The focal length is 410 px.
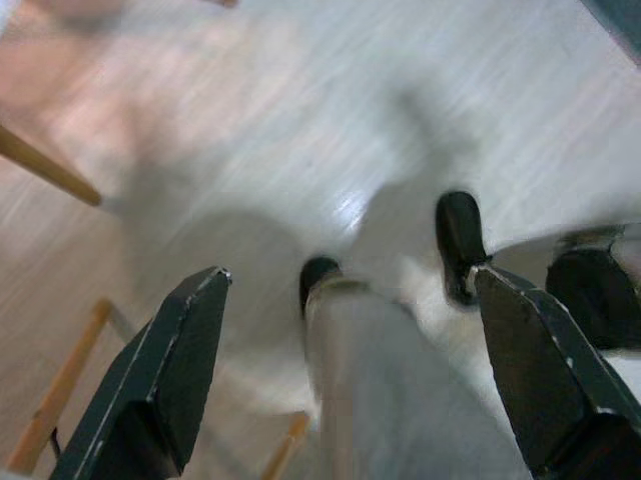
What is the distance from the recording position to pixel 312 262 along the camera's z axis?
59.2cm

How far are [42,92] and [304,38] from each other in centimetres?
37.5

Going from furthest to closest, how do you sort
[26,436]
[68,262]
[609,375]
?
1. [68,262]
2. [26,436]
3. [609,375]

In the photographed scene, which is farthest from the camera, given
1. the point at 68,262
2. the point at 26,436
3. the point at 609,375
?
the point at 68,262

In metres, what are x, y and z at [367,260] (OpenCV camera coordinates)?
(0.067, 0.033, 0.632)

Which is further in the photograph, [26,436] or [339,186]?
[339,186]

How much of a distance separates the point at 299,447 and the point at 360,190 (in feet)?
1.266

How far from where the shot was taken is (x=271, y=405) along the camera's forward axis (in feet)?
2.026

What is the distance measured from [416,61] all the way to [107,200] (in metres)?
0.490

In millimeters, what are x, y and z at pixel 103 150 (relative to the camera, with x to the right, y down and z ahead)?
(-316, -127, 583)

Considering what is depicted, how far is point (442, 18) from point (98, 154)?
53.4 centimetres

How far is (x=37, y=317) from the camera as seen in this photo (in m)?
0.577

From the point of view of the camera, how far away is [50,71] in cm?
56.6

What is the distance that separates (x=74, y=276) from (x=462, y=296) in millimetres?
544

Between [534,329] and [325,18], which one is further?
[325,18]

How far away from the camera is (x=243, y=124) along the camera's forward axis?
59.7 centimetres

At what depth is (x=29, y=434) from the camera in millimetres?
369

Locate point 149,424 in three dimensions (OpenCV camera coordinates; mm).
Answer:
(-29, 31, 68)

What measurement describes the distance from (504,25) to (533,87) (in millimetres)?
103

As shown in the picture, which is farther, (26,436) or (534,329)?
(26,436)

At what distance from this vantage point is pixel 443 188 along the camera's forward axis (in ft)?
2.077

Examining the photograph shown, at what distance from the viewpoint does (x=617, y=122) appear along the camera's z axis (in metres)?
0.649

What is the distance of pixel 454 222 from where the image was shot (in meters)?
0.570
